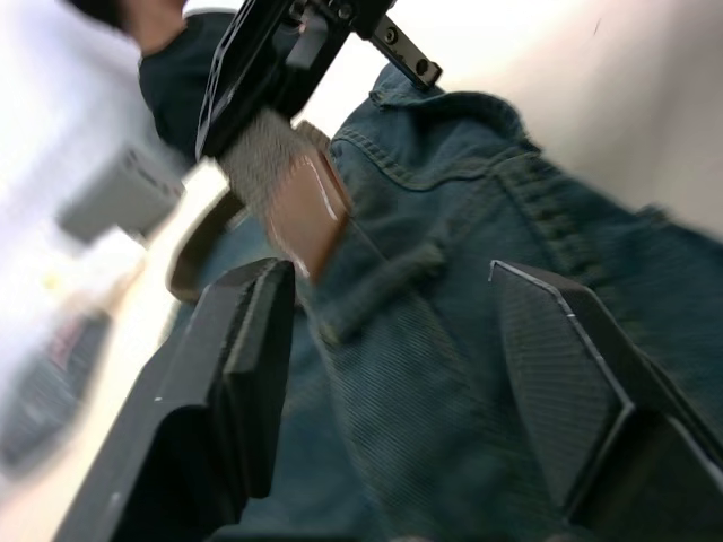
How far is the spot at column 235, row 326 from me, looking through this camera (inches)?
2.6 in
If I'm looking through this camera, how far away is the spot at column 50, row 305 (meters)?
0.620 m
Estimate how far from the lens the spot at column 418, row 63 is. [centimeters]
23.0 cm
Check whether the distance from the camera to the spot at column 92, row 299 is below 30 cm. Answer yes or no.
no
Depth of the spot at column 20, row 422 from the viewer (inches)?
19.0 in
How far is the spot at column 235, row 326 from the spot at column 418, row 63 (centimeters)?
20.7 cm
